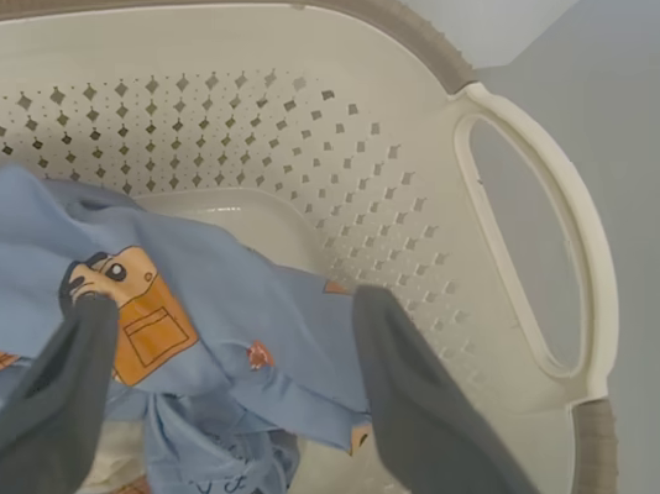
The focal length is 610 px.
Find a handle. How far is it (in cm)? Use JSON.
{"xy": [492, 110], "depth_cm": 20.0}
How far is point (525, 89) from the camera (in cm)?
37.8
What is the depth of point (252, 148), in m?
0.289
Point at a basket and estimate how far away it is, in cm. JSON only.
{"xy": [250, 95], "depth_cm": 25.5}
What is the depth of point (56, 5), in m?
0.194
